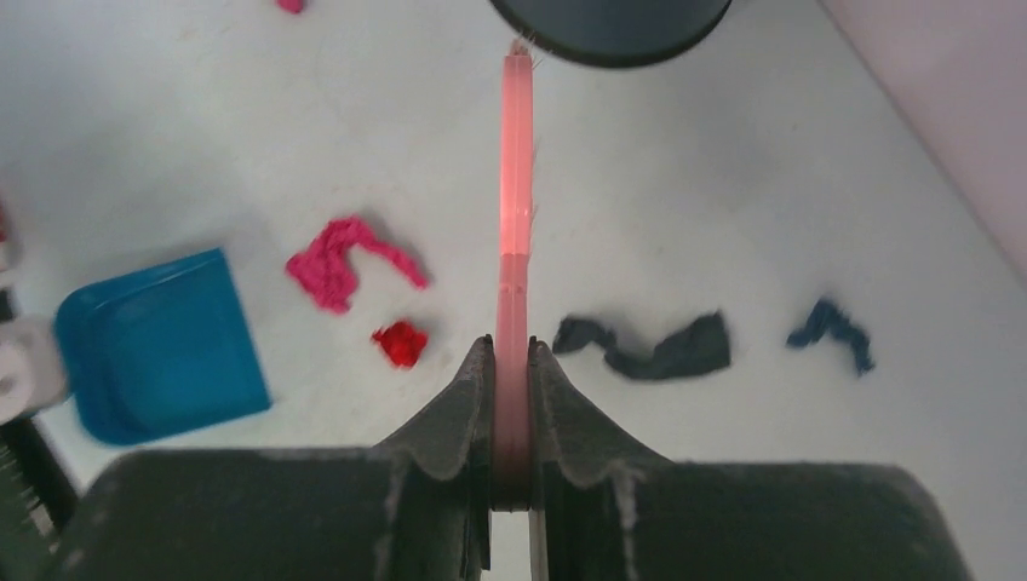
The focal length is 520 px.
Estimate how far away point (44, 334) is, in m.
0.245
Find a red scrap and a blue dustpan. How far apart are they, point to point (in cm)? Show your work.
Red scrap: pixel (401, 339), depth: about 37.3 cm
Blue dustpan: pixel (165, 378), depth: about 38.0 cm
Gap across the image: about 17.8 cm
Depth gap = 38.0 - 37.3 = 0.7 cm
Distance = sqrt(gap across the image^2 + depth gap^2) = sqrt(17.8^2 + 0.7^2) = 17.8 cm
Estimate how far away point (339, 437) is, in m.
0.386
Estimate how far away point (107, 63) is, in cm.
40.2
